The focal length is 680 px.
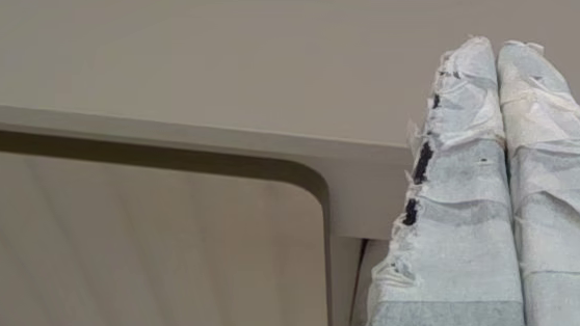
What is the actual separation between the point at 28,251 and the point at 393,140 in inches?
9.90

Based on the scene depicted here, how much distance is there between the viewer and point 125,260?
45.3 cm

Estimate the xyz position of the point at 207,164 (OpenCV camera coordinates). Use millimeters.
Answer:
(-40, 0, 374)

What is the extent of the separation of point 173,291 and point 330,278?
0.106 m

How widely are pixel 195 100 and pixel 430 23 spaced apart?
146 millimetres

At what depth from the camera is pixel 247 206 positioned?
387 mm

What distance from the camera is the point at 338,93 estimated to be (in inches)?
14.33

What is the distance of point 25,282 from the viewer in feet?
1.635

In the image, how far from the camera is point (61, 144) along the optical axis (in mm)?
384

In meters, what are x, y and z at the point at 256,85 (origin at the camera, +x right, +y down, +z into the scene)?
(-0.016, -0.042, 0.371)

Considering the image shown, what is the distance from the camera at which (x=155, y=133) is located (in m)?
0.359

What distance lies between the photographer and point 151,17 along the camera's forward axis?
0.414m

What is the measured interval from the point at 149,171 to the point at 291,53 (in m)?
0.098

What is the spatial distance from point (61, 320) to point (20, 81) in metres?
0.218

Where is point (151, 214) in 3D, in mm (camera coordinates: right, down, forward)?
(-74, 28, 409)

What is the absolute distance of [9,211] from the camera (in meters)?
0.434

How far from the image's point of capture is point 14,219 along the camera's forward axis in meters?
0.441
